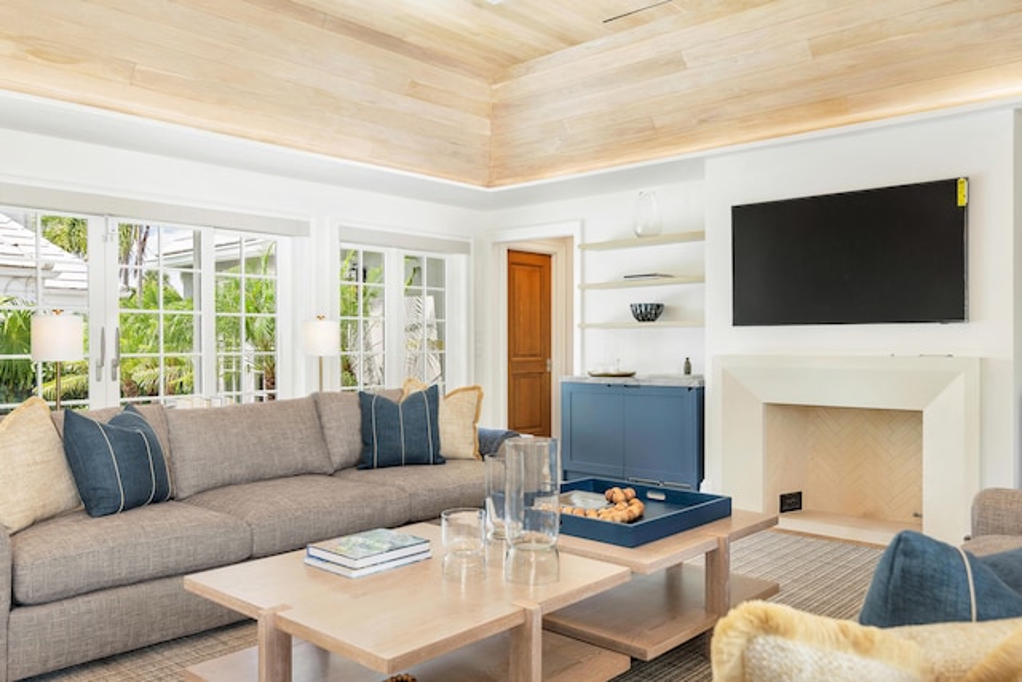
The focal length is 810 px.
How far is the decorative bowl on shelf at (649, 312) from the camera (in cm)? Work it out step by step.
Edges: (630, 309), (664, 309)
True size ≈ 25.0 cm
Size in pixels = 664 - 630 = 34 px
Depth = focal length · true size / size in pixels = 810 · 25.0 / 34 = 595.6 cm
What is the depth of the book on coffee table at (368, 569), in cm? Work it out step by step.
Edges: (304, 562), (430, 557)
True size ≈ 37.7 cm
Size in pixels = √((430 - 304)² + (562 - 557)²) = 126 px
Depth = focal length · true size / size in pixels = 810 · 37.7 / 126 = 242.4 cm
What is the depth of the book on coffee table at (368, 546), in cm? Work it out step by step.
Edges: (306, 553), (429, 542)
True size ≈ 37.8 cm
Size in pixels = √((429 - 306)² + (553 - 542)²) = 123 px
Depth = focal length · true size / size in pixels = 810 · 37.8 / 123 = 248.9 cm
